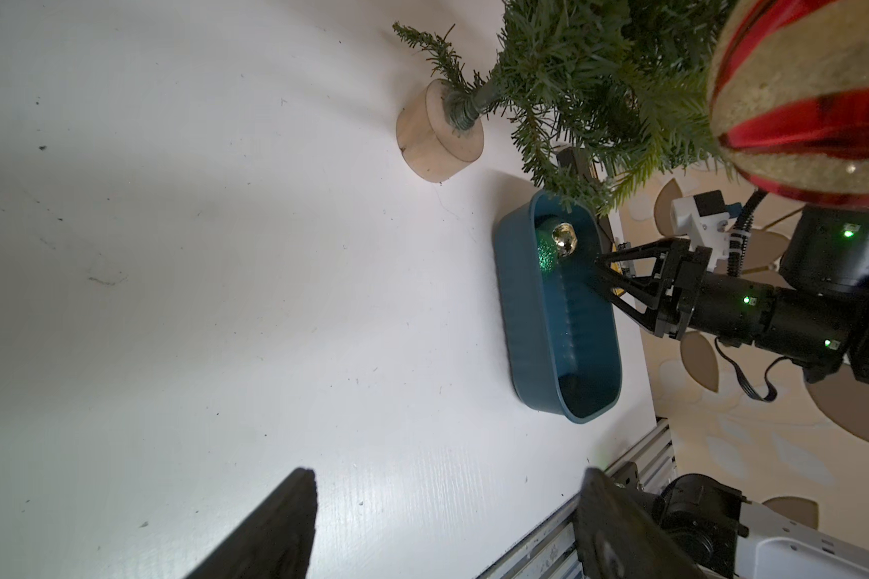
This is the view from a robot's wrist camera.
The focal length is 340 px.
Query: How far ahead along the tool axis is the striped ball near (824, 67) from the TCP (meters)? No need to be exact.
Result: 0.04
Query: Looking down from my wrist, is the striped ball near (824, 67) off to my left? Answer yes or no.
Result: No
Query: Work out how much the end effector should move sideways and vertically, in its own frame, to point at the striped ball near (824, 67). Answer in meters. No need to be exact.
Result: right 0.10 and up 0.10
